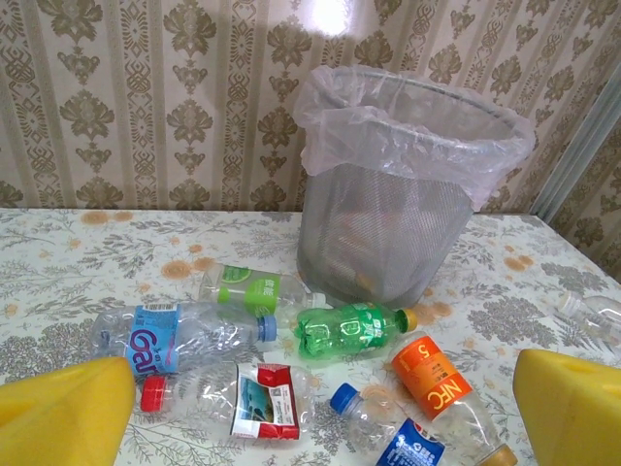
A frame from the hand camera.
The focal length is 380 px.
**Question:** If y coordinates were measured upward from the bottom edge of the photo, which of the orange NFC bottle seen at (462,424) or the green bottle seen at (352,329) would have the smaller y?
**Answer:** the orange NFC bottle

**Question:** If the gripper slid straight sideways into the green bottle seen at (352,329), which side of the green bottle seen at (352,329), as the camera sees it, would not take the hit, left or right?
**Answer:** right

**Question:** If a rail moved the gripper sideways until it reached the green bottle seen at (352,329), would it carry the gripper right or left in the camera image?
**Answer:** right

